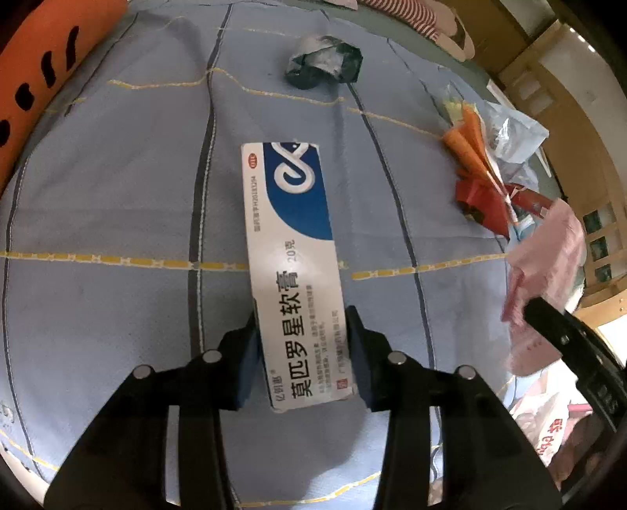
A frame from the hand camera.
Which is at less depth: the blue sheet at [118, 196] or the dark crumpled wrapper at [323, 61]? The blue sheet
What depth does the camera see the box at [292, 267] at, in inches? Roughly 4.2 in
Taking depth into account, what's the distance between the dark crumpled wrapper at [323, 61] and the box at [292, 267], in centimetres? Roughly 18.5 cm
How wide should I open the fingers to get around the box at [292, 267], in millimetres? Roughly 40 mm
